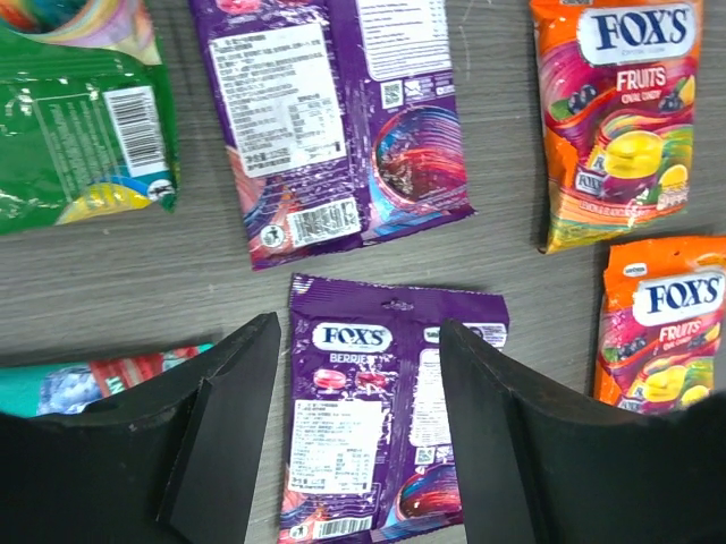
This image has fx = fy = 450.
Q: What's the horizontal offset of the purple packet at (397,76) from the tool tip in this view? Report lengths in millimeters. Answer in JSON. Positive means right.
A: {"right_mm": 18}
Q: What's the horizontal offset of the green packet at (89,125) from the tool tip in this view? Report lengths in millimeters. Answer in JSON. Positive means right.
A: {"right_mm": -109}
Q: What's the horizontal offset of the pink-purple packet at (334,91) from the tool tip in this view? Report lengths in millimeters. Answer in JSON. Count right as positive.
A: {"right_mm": -12}
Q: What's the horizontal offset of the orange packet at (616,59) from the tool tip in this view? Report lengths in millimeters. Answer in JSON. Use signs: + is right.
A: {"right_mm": 153}
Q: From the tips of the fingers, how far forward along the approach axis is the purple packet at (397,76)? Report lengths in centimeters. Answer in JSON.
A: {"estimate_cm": 12.8}
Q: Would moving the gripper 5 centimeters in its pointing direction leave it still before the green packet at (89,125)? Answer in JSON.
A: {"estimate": true}
